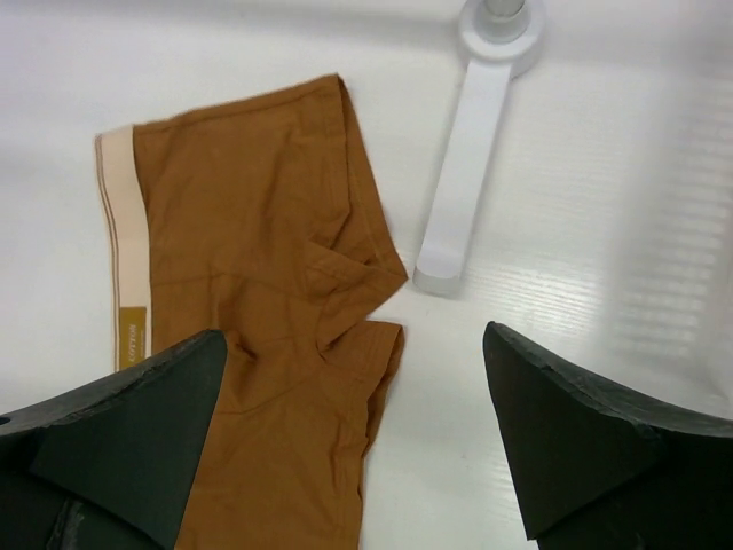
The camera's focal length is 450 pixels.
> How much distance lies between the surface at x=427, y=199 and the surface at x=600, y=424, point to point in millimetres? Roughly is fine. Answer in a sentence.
A straight line from the surface at x=427, y=199 to the surface at x=600, y=424 would be 261 millimetres long.
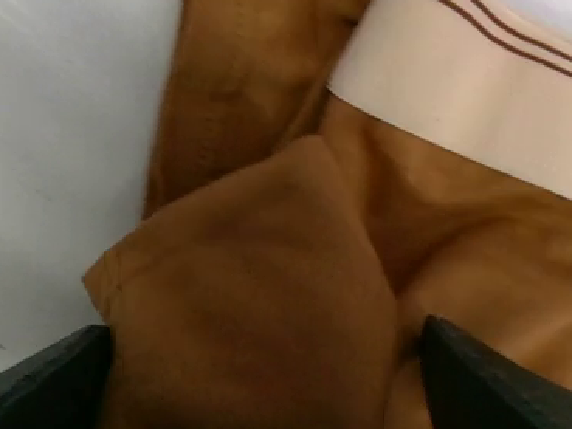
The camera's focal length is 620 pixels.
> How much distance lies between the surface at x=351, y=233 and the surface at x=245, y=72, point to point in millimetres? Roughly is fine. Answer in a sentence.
A straight line from the surface at x=351, y=233 to the surface at x=245, y=72 would be 50 millimetres long.
